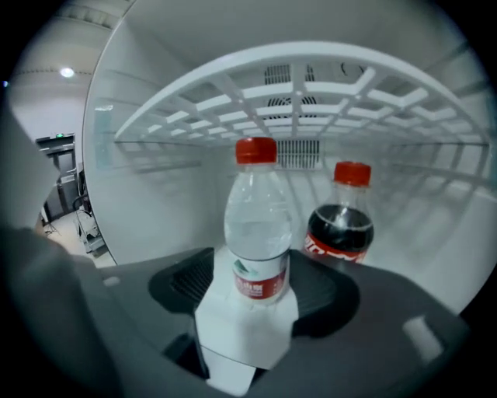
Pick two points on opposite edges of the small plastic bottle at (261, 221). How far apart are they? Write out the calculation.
Physical span ≈ 5.4 cm
Edge pixels: (224, 221), (290, 221)
Span in the image = 290 − 224 = 66 px
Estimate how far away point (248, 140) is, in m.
0.07
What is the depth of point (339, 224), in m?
0.08
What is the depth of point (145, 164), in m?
0.12
